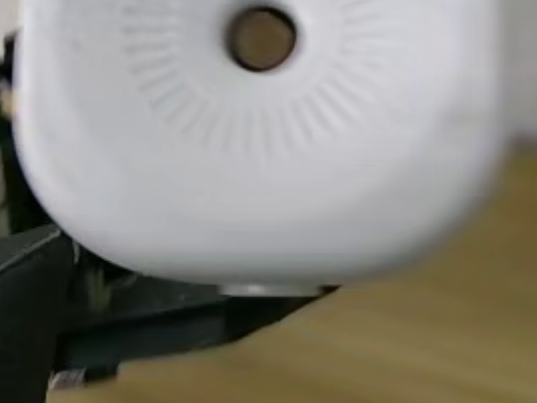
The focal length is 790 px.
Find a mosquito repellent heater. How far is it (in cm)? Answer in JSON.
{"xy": [261, 59], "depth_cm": 8.9}
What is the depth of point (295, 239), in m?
0.081
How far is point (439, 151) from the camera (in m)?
0.081
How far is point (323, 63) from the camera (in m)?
0.086
